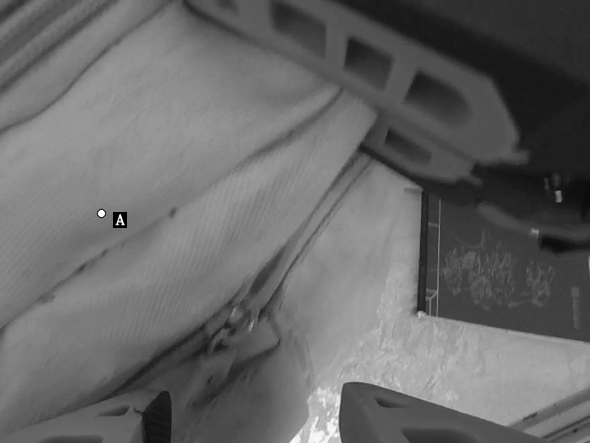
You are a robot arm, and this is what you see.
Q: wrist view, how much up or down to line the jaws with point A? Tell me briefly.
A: 0.045m up in the wrist view.
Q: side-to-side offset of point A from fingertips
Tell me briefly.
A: Looks like 0.029m to the left.
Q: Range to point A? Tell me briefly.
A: I'd say 0.077m.
